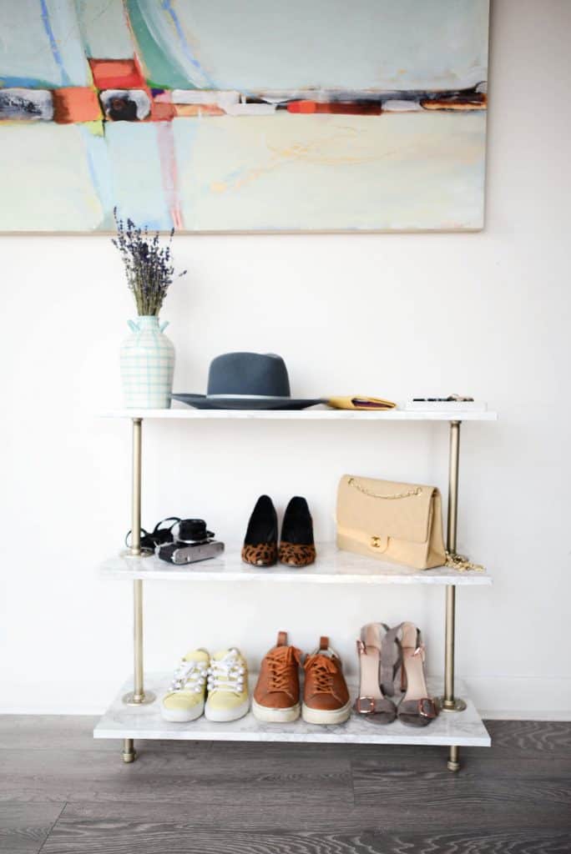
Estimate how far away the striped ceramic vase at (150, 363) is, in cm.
159.3
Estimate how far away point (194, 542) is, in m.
1.663
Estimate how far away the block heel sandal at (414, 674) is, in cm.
165.3
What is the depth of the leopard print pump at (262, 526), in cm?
165.3
